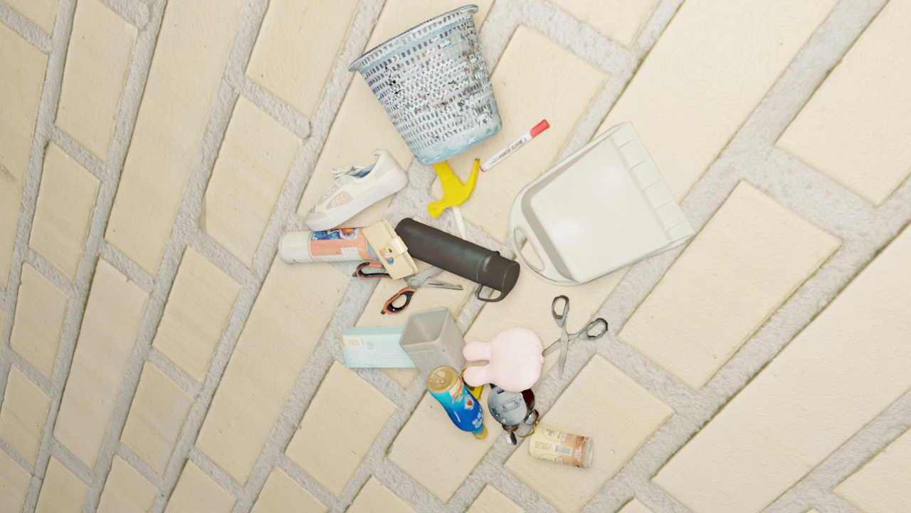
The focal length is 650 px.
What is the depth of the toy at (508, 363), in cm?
123.3
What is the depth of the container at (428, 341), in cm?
126.5
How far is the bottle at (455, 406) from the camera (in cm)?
127.1
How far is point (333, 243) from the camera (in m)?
1.280
